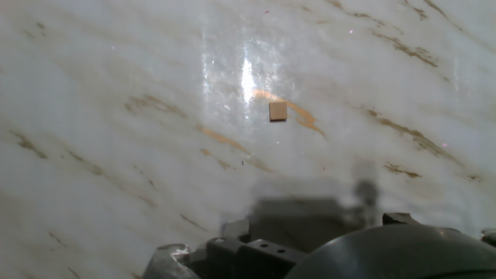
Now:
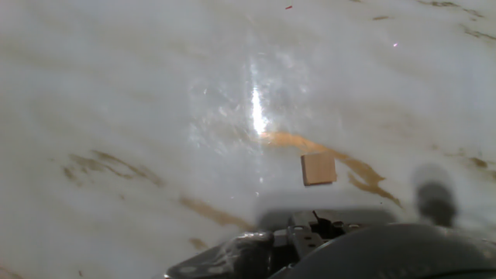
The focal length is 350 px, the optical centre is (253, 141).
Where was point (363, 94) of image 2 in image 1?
[308, 69]
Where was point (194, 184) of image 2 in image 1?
[205, 118]
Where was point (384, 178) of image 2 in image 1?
[316, 120]
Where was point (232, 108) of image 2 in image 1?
[228, 73]
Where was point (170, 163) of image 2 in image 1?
[190, 104]
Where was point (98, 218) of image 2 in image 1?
[146, 135]
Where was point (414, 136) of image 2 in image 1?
[336, 95]
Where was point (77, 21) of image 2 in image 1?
[134, 12]
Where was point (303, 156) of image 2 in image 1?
[269, 104]
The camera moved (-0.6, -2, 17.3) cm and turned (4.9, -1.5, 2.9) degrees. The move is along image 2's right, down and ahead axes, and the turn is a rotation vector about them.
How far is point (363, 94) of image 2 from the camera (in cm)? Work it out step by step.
In image 1: (308, 69)
Lens distortion: small
Corrected for the turn = (308, 69) rotated by (-4.9, 1.5, -2.9) degrees = (314, 97)
Disparity in x = 314 − 363 = -49 px
Pixels from centre = 314 − 253 = 61 px
Depth = (focal length × move right − pixels from centre × move ahead) / disparity = (350 × (-0.6) − 61 × 17.3) / (-49) = (-210 − 1055.3) / (-49) = -1265.3 / (-49) = 25.8 cm
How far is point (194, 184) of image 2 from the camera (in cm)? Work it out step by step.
In image 1: (205, 118)
Lens distortion: small
Corrected for the turn = (205, 118) rotated by (-4.9, 1.5, -2.9) degrees = (214, 150)
Disparity in y = 150 − 184 = -34 px
Pixels from centre = 150 − 141 = 9 px
Depth = (focal length × move down − pixels from centre × move ahead) / disparity = (350 × (-2) − 9 × 17.3) / (-34) = (-700 − 155.7) / (-34) = -855.7 / (-34) = 25.2 cm
